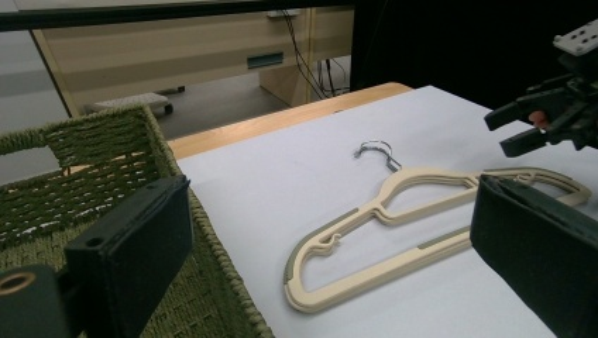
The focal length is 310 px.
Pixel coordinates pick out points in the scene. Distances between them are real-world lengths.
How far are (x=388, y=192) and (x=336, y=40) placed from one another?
158.4 cm

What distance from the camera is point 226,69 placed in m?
1.507

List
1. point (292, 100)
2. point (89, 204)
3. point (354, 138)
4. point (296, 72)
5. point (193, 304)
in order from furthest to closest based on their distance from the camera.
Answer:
point (292, 100) → point (296, 72) → point (354, 138) → point (89, 204) → point (193, 304)

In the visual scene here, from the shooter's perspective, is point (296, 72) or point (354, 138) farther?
point (296, 72)

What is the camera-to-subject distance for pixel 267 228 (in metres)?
0.342

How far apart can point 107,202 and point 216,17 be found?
1247mm

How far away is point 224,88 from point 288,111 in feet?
5.665

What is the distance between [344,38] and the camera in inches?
70.43

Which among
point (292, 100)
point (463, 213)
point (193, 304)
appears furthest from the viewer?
point (292, 100)

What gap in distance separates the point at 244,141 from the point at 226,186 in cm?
11.3

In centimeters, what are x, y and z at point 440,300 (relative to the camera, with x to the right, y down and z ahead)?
(12.9, 12.0, 27.7)

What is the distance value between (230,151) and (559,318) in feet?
1.428

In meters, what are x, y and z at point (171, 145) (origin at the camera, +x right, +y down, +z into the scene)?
(-0.213, -0.039, 0.507)

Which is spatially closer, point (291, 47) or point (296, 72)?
point (291, 47)

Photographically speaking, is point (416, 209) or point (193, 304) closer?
point (193, 304)

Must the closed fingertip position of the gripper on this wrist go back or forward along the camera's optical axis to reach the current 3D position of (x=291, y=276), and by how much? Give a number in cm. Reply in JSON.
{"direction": "forward", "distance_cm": 17.1}

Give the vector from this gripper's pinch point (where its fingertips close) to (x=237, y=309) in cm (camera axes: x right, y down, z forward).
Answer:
(-4.1, 6.5, 4.4)

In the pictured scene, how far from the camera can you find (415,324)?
0.258 metres

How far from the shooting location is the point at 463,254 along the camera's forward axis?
32.1cm

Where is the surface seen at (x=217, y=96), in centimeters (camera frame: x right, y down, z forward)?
(-55.6, -49.6, 208.5)

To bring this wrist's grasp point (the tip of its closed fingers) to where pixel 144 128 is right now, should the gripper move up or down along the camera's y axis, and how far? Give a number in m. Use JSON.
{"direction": "up", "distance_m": 0.051}

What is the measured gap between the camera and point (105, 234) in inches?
2.44

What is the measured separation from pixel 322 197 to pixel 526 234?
31.6 centimetres

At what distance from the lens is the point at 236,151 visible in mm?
467

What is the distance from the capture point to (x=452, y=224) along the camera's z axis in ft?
1.163

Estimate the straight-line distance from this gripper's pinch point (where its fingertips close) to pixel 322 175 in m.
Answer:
0.313

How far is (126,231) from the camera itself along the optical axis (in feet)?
0.211
